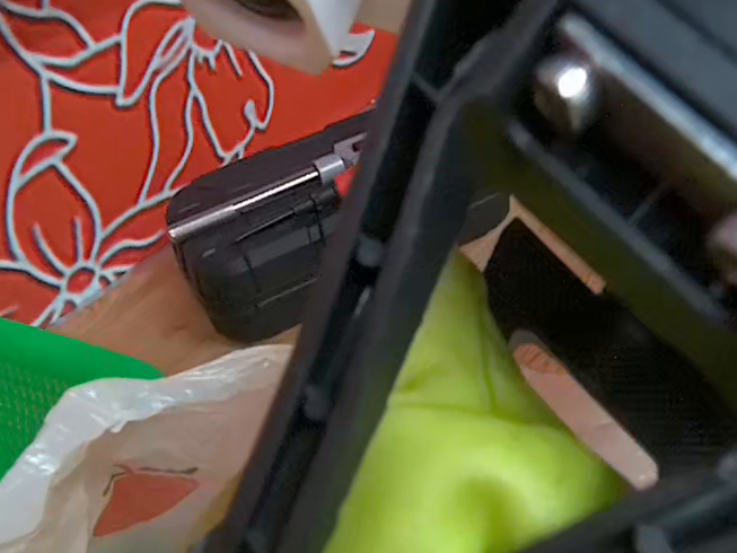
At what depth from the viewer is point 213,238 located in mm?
534

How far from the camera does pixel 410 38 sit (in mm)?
75

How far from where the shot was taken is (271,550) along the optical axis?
0.255 feet

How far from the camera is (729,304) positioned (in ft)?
0.211

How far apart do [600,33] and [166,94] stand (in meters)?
0.654

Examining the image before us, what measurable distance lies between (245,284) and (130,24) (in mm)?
253

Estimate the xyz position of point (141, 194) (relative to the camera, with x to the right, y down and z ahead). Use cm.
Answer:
(-18.8, -6.4, 68.5)

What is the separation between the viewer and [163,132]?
0.688 meters

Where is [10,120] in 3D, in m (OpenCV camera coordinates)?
(-0.252, -0.104, 0.592)

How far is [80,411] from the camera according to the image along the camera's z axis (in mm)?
200

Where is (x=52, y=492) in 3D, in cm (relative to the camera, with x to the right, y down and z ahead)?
(-7.4, 4.9, 19.1)

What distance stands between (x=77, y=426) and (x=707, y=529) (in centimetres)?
16.9

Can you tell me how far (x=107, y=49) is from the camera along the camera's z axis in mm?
635

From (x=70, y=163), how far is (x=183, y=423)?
47.0 centimetres

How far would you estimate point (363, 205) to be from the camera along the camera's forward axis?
76 mm

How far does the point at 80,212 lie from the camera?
0.648 metres
